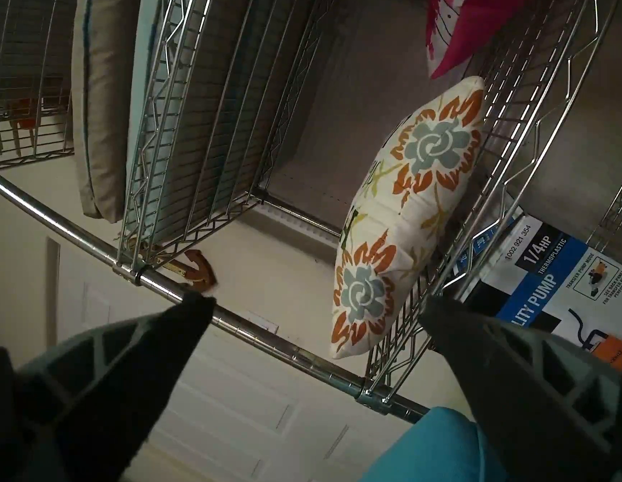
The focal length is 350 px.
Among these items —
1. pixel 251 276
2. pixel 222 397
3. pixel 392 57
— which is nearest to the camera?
pixel 392 57

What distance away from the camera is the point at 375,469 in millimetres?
307

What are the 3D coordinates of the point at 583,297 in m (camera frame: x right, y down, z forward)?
(0.299, 0.065, 0.350)

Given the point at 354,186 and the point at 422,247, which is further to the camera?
the point at 354,186

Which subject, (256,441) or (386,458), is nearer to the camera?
(386,458)

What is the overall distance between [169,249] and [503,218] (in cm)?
47.8

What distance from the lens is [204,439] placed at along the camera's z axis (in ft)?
4.54

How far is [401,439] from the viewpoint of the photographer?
1.015ft

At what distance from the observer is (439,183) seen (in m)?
0.35

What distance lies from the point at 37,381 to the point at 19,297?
180.3 cm

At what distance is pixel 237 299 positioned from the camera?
1.06 m

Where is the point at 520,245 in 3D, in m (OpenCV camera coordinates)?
(0.218, 0.006, 0.348)

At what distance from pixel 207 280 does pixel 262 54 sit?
684 millimetres

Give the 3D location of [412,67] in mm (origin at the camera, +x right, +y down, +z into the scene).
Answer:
(243, -414, 790)

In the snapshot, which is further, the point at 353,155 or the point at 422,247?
the point at 353,155

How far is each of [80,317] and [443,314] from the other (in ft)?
5.24

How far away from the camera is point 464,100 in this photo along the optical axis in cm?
31.5

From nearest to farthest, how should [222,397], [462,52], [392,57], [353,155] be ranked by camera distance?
1. [462,52]
2. [392,57]
3. [353,155]
4. [222,397]

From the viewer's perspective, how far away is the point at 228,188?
0.68 m

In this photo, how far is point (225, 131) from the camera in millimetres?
557

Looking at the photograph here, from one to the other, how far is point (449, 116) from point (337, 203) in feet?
2.12

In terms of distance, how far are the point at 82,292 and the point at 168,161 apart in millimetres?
1133

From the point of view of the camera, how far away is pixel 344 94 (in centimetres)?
85.0
